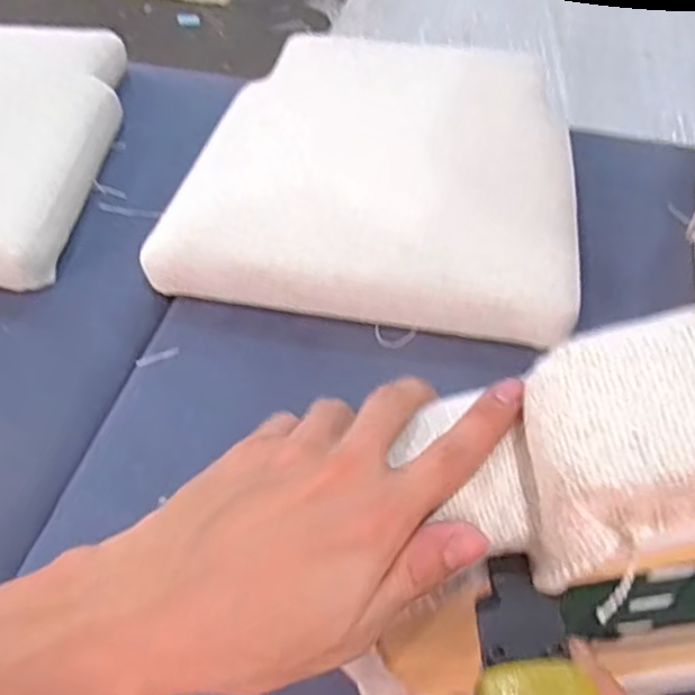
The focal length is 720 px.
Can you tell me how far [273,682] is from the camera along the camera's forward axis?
0.801 ft

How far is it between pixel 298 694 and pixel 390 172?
22.36 inches

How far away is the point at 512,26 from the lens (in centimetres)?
142.0

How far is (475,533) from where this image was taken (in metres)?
0.269

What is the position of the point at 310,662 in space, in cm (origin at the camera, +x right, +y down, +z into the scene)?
(-1.3, 10.9, 24.7)

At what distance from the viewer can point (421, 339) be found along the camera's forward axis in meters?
0.823

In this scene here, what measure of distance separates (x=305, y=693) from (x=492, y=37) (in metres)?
1.232

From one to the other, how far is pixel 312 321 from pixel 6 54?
634 millimetres

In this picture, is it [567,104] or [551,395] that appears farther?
[567,104]

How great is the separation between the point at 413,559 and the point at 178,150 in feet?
3.045

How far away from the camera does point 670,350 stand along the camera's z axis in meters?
0.259

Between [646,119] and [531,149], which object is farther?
[646,119]

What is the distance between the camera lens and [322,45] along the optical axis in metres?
1.047

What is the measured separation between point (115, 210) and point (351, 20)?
77.6 cm

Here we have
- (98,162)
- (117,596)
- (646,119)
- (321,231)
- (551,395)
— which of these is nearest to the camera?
(117,596)

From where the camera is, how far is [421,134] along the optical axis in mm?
895

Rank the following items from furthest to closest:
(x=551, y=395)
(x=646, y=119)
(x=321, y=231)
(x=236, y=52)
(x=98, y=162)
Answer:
1. (x=236, y=52)
2. (x=646, y=119)
3. (x=98, y=162)
4. (x=321, y=231)
5. (x=551, y=395)

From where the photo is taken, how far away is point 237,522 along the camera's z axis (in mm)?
252

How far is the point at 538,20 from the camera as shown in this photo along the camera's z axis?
143.2 centimetres

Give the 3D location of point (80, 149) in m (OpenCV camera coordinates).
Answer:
(-0.358, -0.266, 0.961)

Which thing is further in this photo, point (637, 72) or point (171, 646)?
point (637, 72)

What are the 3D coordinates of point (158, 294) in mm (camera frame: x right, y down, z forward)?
(-235, -66, 888)

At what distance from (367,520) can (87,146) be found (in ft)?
2.853
